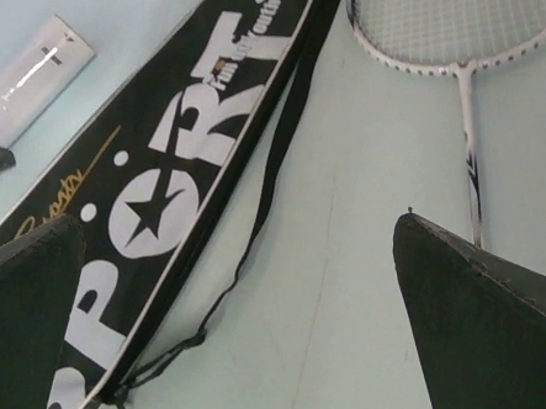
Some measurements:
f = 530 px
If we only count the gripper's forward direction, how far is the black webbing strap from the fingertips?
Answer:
5.7 centimetres
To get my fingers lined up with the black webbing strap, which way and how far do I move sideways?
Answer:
left 6.7 centimetres
